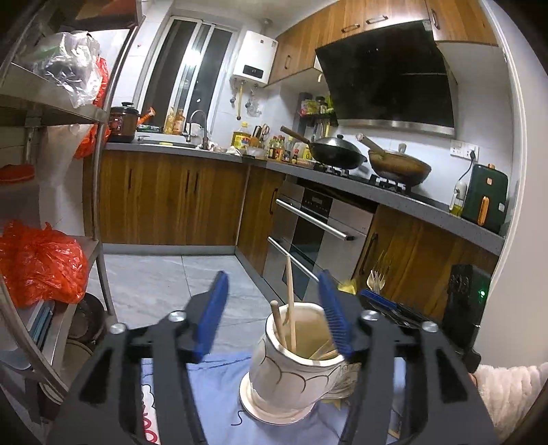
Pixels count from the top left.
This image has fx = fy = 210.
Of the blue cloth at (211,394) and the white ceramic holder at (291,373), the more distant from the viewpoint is the blue cloth.
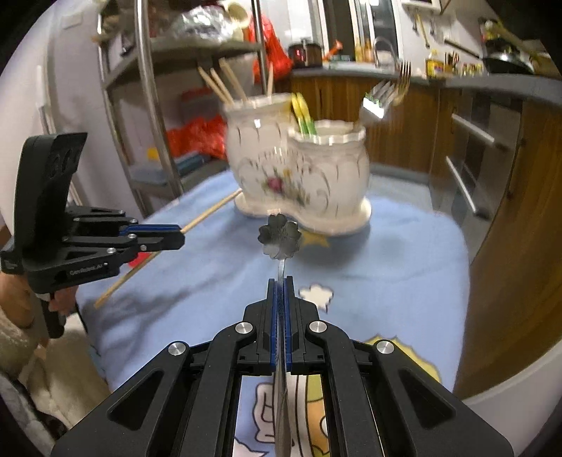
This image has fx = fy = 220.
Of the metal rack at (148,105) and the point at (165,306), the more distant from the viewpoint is the metal rack at (148,105).
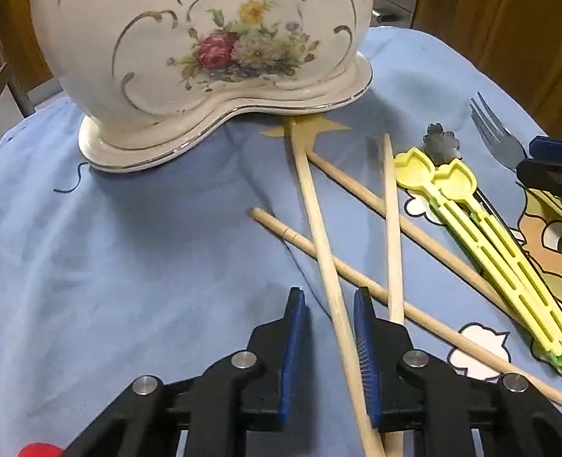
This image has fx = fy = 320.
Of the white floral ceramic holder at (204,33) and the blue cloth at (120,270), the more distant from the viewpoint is the blue cloth.
